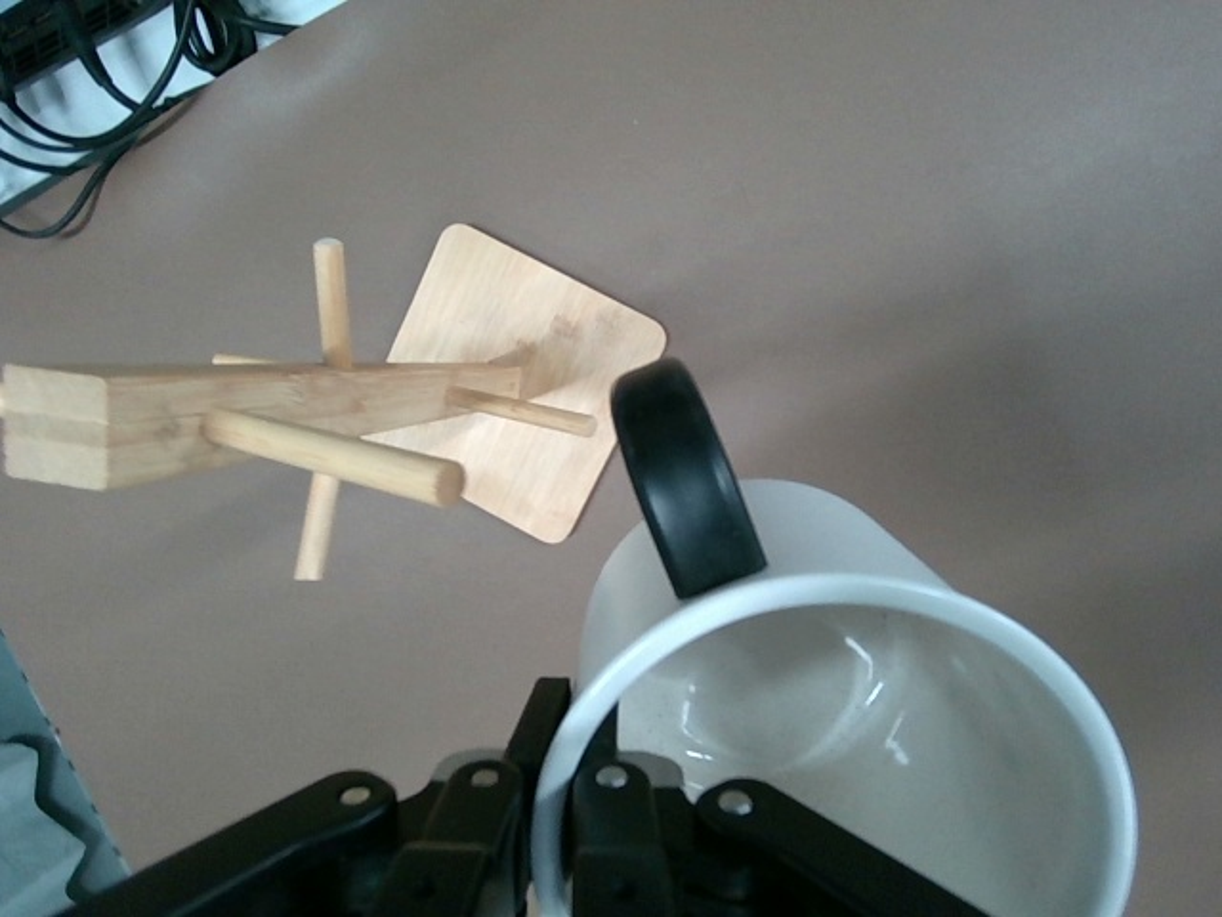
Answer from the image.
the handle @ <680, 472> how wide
Probably around 1.5cm.
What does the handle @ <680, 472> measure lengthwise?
It comes to about 3.7cm.
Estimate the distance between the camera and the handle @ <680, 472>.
11.4cm.
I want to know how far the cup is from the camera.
Close to 19.3cm.
